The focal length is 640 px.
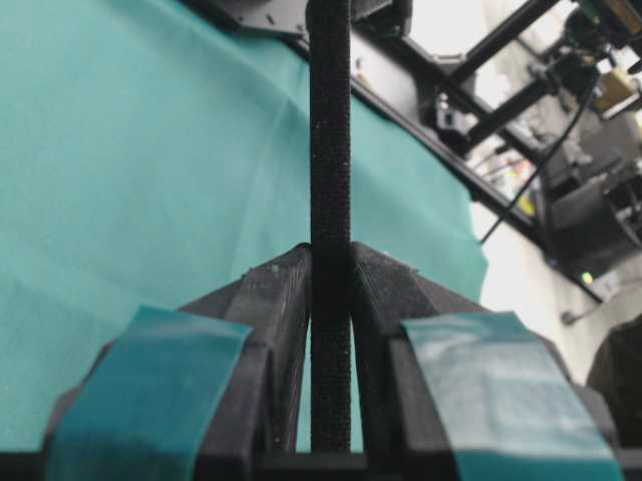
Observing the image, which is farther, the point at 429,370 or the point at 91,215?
the point at 91,215

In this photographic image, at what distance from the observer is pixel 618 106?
14.808ft

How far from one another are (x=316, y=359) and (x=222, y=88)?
0.40 meters

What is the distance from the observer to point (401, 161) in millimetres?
661

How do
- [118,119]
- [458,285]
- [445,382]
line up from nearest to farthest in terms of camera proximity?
[445,382]
[118,119]
[458,285]

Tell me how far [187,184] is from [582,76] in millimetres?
480

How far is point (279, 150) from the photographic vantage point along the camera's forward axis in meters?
0.53

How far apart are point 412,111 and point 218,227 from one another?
381mm

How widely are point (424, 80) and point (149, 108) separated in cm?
45.9

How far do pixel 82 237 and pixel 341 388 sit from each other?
25.4 cm

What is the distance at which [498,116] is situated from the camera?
75.9cm

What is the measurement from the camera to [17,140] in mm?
370

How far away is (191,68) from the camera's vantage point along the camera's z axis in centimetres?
50.3

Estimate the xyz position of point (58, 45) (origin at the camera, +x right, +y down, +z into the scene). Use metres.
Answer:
(-0.170, -0.128, 0.428)

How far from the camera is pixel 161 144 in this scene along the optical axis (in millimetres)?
446

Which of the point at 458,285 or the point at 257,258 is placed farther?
the point at 458,285

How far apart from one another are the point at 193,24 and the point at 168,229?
20.2 centimetres

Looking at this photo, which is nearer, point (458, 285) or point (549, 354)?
point (549, 354)

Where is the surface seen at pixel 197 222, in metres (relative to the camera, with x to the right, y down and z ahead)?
(-0.077, -0.009, 0.431)

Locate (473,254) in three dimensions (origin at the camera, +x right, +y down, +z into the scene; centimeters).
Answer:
(16.5, 1.9, 64.8)

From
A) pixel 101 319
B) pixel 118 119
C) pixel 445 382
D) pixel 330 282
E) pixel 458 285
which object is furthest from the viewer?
pixel 458 285

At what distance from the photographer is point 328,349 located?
155 mm

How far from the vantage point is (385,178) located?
0.61 metres
